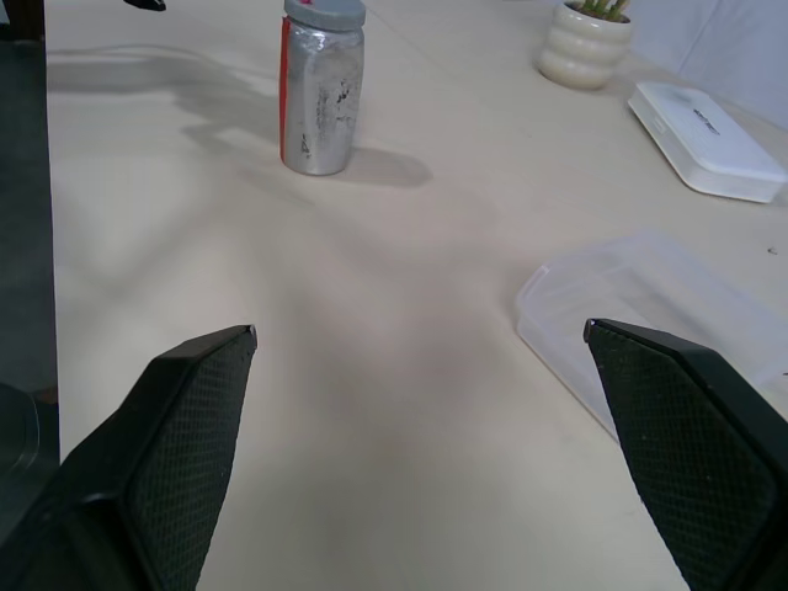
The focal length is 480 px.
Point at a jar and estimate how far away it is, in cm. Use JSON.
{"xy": [320, 99], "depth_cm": 31.3}
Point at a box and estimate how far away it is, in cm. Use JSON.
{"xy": [642, 307], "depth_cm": 30.1}
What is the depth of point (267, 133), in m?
0.386
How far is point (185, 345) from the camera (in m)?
0.084
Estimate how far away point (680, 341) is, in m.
0.079
